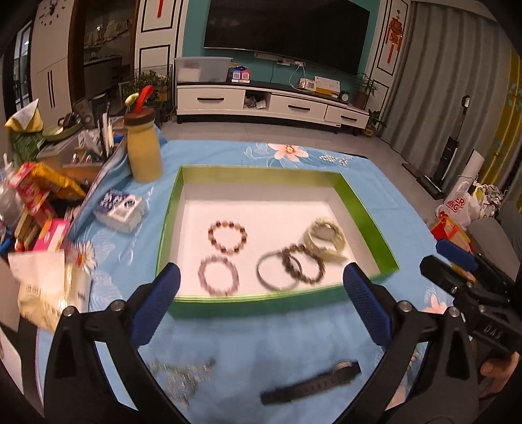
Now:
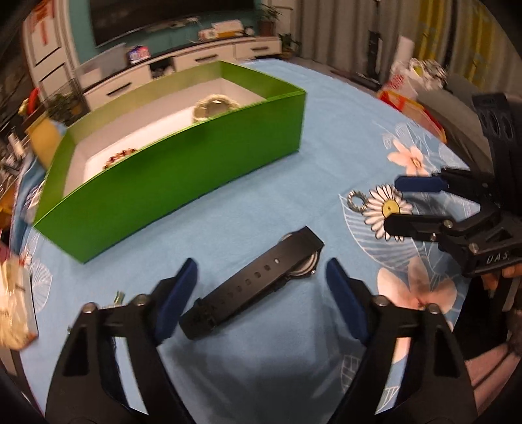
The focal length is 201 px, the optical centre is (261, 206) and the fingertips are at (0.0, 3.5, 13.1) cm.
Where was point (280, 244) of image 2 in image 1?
[339, 371]
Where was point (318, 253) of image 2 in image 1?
[355, 376]
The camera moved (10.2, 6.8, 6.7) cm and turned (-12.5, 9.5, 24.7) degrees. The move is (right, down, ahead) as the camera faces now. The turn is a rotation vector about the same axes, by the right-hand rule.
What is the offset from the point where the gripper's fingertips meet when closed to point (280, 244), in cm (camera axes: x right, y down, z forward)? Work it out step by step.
In image 1: (339, 371)
Lens distortion: too large to triangulate
Depth by eye ≈ 12.4 cm
Right of the camera = (x − centre x) × depth / focal length = (280 − 261) × 12.4 / 201 = 1.2 cm
Down from the camera = (y − centre y) × depth / focal length = (244 − 206) × 12.4 / 201 = 2.3 cm
From the fingertips = (right, down, depth) − fingertips = (1.2, 2.3, 12.4) − (0.0, 3.5, 13.1) = (1.2, -1.2, -0.7) cm
Would the fingertips close on that exact spot? maybe
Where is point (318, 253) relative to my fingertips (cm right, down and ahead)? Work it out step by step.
In image 1: (355, 376)
Lens distortion: too large to triangulate
Depth by eye ≈ 13.3 cm
Right of the camera ≈ 4.0 cm
Down from the camera ≈ 3.3 cm
From the fingertips = (right, down, depth) − fingertips = (4.0, 3.3, 13.3) − (0.0, 3.5, 13.1) = (4.0, -0.2, 0.2) cm
Would the fingertips close on that exact spot? maybe
